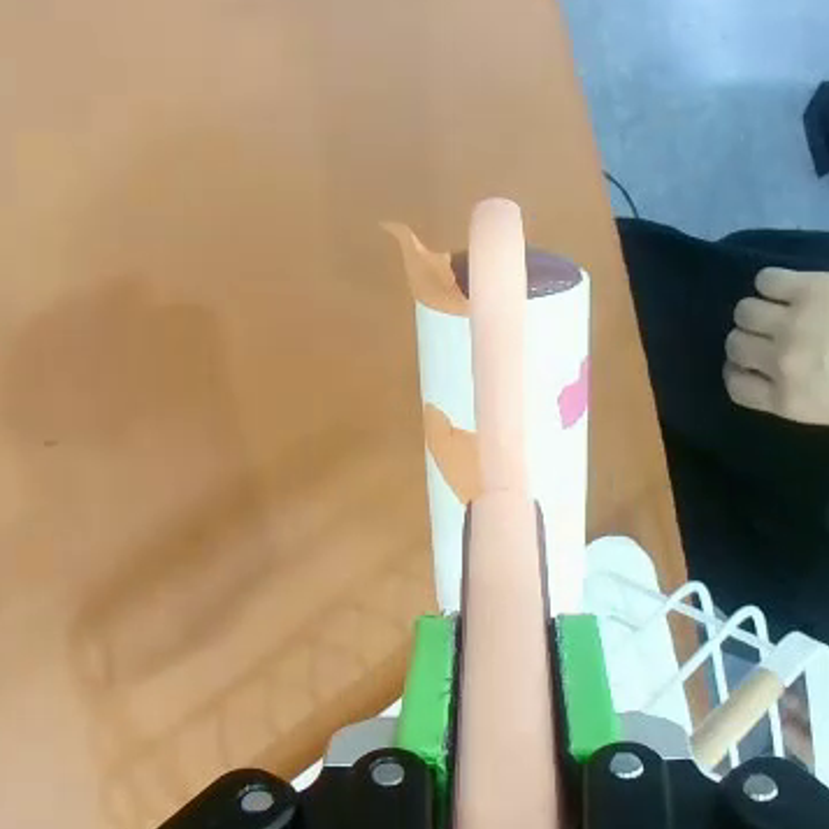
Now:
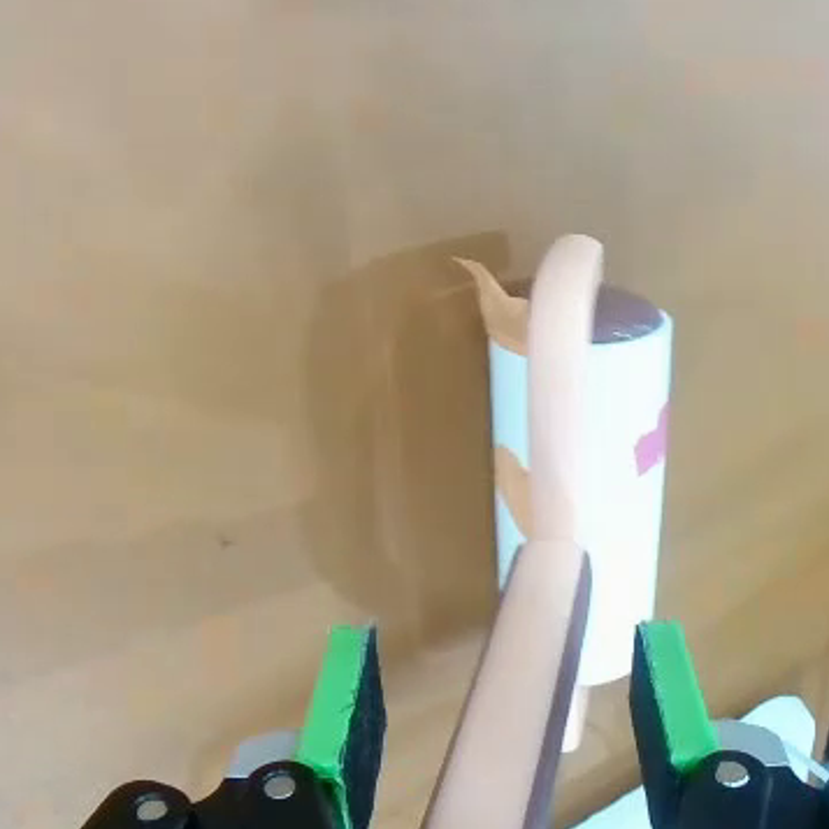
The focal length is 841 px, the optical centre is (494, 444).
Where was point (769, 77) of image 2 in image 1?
[420, 16]
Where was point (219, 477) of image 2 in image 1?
[30, 410]
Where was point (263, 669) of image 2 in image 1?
[101, 564]
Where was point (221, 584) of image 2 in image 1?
[51, 495]
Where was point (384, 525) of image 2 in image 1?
[166, 430]
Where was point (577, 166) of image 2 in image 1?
[256, 124]
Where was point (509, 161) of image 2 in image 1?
[199, 133]
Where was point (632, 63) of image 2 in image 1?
[287, 36]
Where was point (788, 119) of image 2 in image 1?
[447, 45]
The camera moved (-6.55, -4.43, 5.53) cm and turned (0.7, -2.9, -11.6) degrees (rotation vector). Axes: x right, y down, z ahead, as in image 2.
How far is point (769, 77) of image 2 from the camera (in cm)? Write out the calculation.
Same point in image 1: (420, 16)
Lens distortion: too large to triangulate
Depth: about 23.3 cm
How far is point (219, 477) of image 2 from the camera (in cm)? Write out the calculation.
Same point in image 1: (30, 410)
Lens distortion: too large to triangulate
Depth: about 19.5 cm
